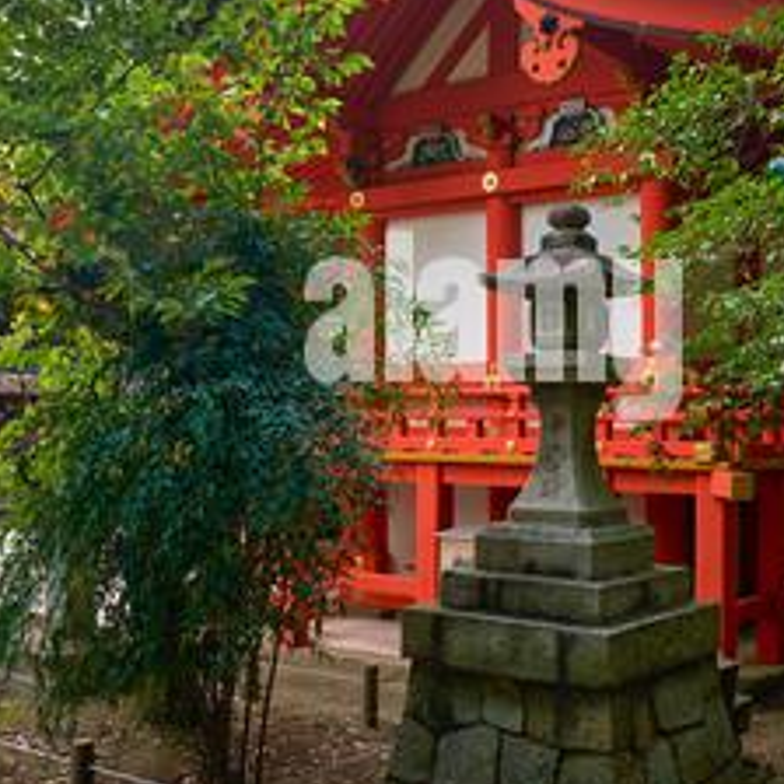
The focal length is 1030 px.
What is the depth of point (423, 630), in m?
4.090
